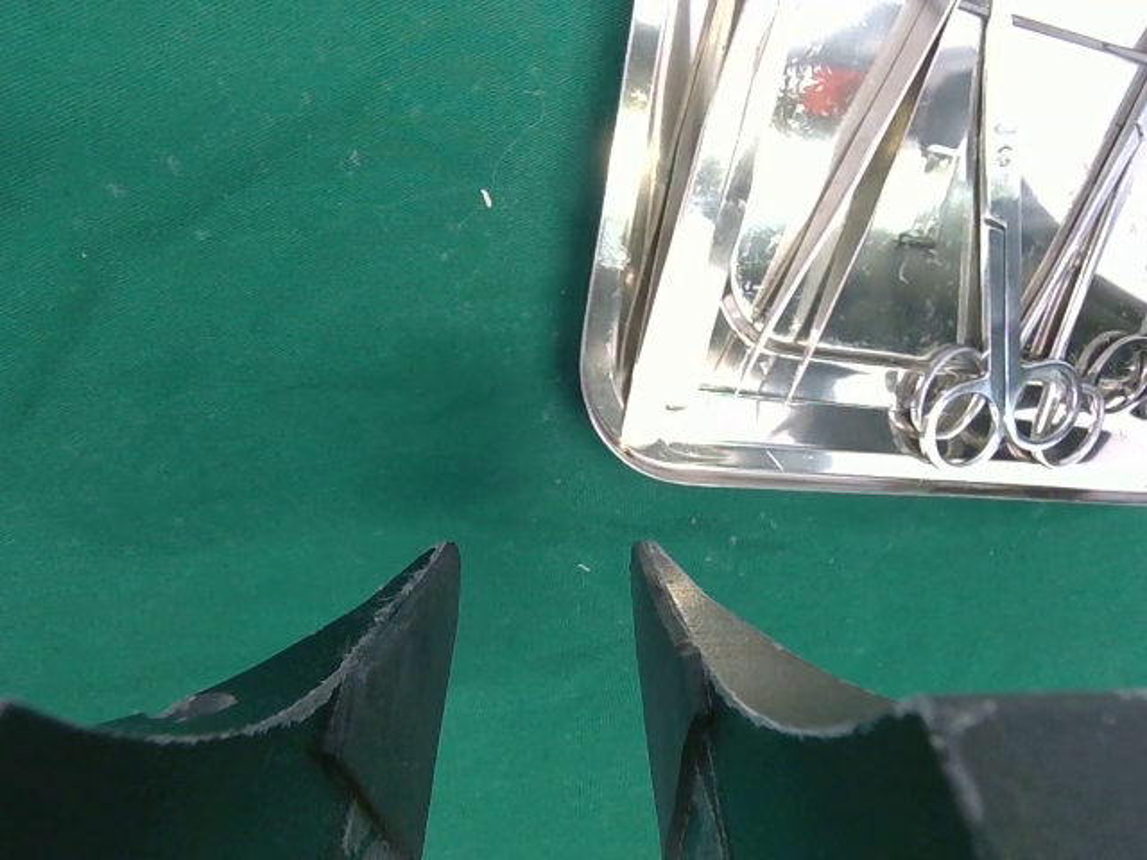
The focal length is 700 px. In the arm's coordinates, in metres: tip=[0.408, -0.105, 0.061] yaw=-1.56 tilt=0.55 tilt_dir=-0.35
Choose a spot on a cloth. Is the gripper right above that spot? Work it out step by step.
Cloth: at (289, 368)
Where the gripper would land: (519, 478)
Gap right in the picture: about -0.054 m
Gap up in the picture: about 0.033 m
Picture right, in the arm's axes = (cos(yaw), sin(yaw)) = (cos(-1.56), sin(-1.56)) = (0.011, -1.000)
Picture up, in the arm's axes = (-sin(yaw), cos(yaw)) = (1.000, 0.011)
Move = gap right * picture right + gap up * picture up = -0.054 * (0.011, -1.000) + 0.033 * (1.000, 0.011) = (0.032, 0.054) m
New position = tip + move = (0.408, -0.105) + (0.032, 0.054) = (0.440, -0.051) m
Distance to move = sqrt(0.032^2 + 0.054^2) = 0.063 m
Lined up (within 0.02 m)? 0.063 >= 0.02, so no
